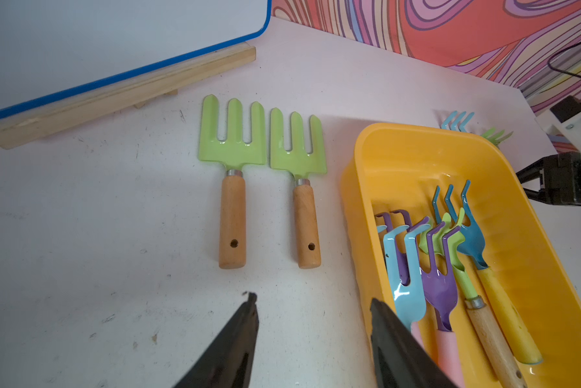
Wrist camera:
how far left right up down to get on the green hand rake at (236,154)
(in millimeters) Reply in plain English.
Roughly 82 mm left and 14 mm up.
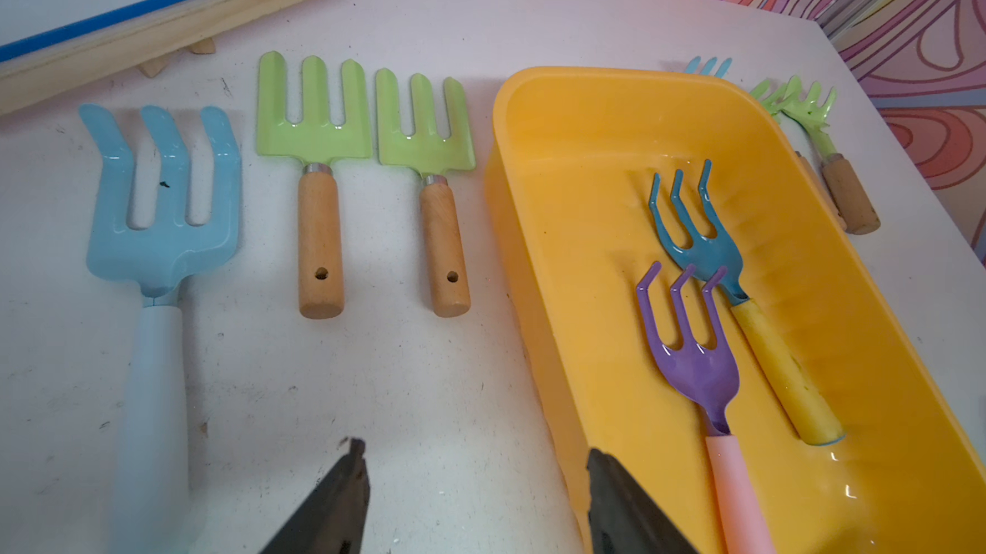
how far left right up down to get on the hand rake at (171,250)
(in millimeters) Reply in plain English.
Roughly 156 mm left and 8 mm up.
